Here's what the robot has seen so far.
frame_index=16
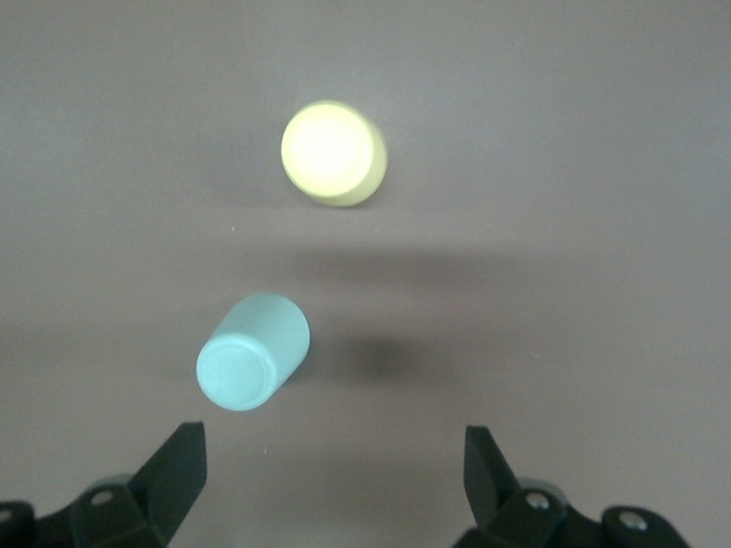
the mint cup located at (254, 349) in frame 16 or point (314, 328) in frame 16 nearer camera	mint cup located at (254, 349) in frame 16
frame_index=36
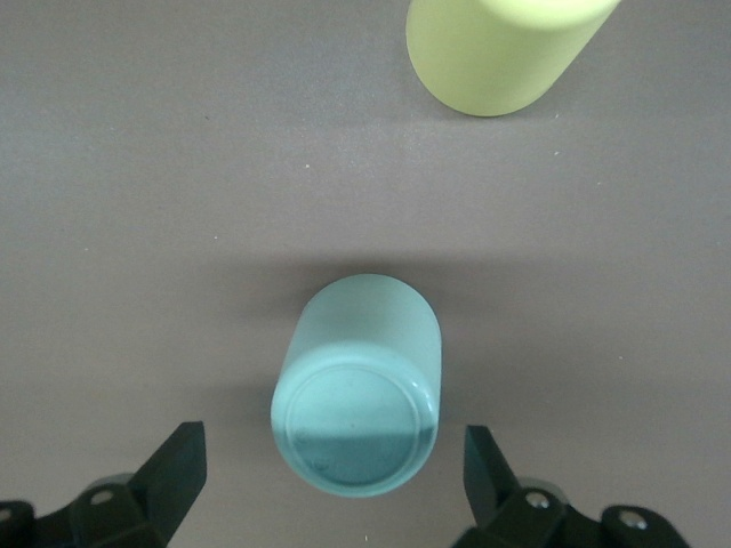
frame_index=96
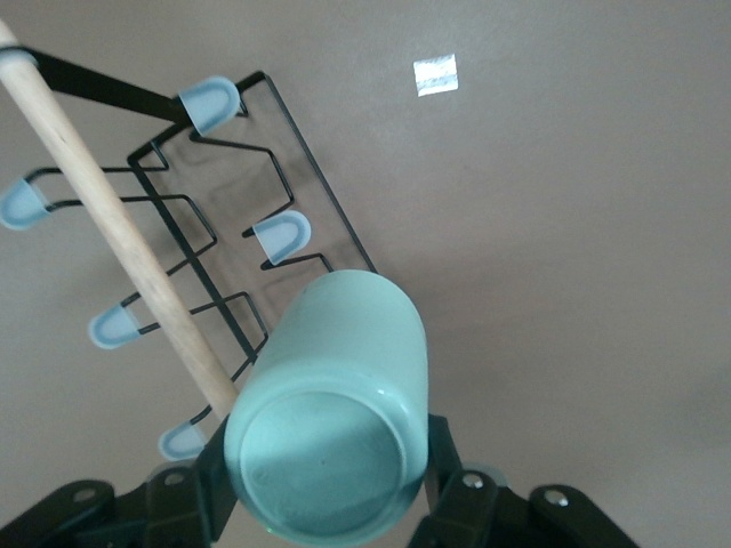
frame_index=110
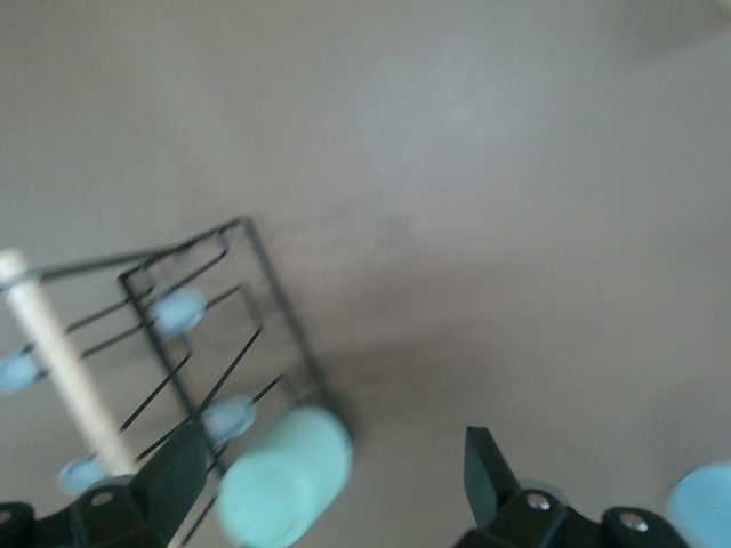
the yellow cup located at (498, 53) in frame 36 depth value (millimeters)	144
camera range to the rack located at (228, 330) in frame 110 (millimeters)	397
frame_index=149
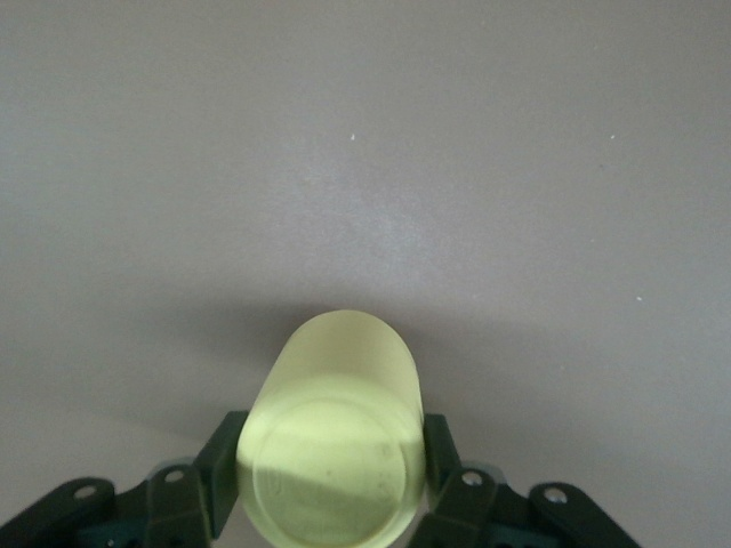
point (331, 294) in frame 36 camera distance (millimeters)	206
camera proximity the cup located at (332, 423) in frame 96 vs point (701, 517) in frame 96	cup located at (332, 423) in frame 96
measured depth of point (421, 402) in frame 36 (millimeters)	142
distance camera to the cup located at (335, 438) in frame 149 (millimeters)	127
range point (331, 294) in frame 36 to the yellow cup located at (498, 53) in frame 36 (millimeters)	119
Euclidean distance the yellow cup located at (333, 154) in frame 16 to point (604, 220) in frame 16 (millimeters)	226
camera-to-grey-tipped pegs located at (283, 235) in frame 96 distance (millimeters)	207
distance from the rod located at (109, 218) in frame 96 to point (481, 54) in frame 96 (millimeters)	272
